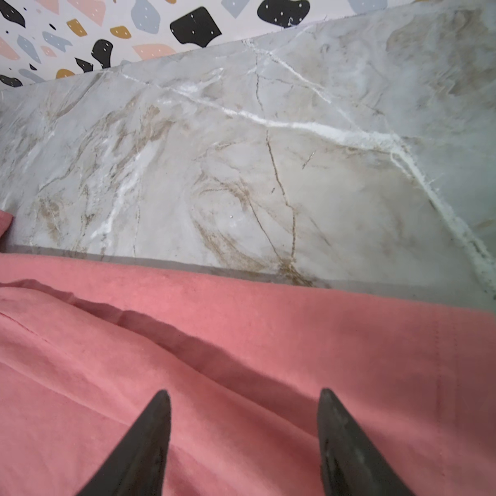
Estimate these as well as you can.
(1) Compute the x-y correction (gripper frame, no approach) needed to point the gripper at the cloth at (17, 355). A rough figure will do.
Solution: 179 mm left / 86 mm down
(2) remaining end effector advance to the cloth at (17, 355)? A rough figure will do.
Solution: approximately 101 mm
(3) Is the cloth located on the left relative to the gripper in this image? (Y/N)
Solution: Y
